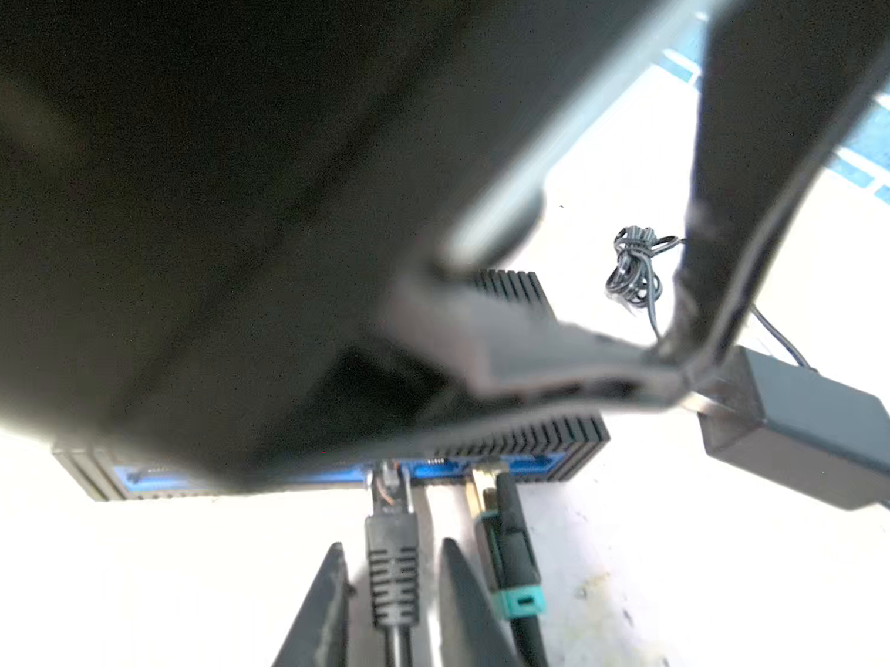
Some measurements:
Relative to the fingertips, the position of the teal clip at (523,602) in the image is lower.
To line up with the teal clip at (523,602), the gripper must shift right.
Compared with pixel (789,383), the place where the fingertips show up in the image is lower.
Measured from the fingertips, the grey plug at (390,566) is 3 millimeters away.
